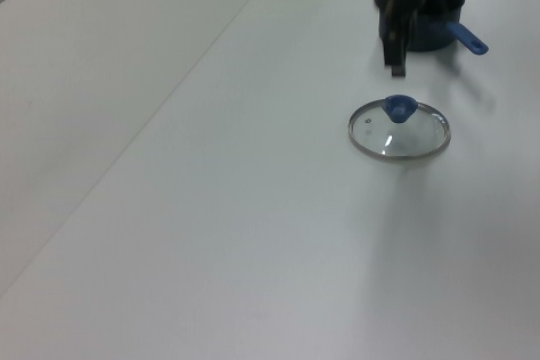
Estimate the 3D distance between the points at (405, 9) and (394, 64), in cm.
8.3
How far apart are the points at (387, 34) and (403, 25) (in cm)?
3.8
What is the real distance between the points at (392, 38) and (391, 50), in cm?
2.2
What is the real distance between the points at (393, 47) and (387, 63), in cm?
2.7
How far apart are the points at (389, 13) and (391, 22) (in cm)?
1.6
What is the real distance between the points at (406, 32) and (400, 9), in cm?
4.9
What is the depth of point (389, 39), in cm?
99.6
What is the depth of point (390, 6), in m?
0.989
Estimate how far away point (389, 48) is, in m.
1.006
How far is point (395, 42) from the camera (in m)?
0.995
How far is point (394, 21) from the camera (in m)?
1.006
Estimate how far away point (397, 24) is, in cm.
101.1
